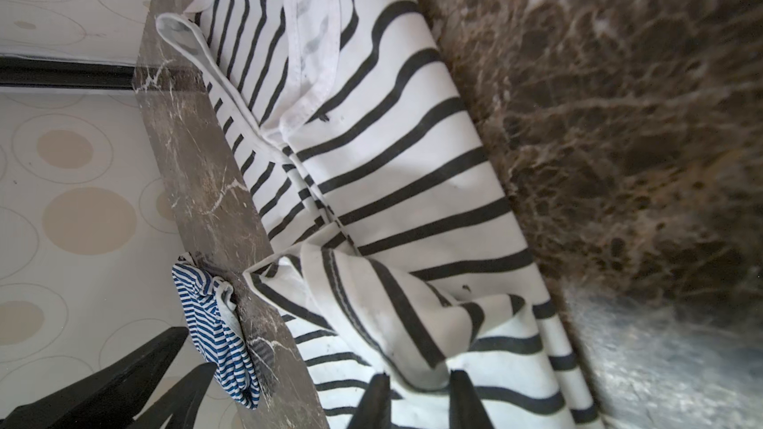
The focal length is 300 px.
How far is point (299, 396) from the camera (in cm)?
31.6
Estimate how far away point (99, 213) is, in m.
0.504
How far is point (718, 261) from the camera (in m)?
0.076
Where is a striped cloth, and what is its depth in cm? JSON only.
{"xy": [204, 292], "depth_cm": 38.0}
